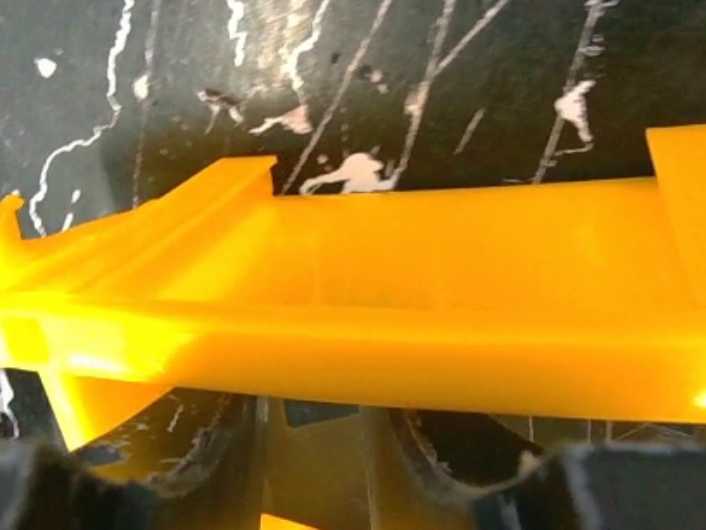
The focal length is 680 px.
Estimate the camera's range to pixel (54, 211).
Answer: 18.0 centimetres
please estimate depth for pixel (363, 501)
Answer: 18.3 centimetres
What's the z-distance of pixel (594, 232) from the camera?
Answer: 11.6 centimetres
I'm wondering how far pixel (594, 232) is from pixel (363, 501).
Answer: 10.3 centimetres
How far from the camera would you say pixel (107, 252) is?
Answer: 11.5 centimetres
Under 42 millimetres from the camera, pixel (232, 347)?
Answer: no
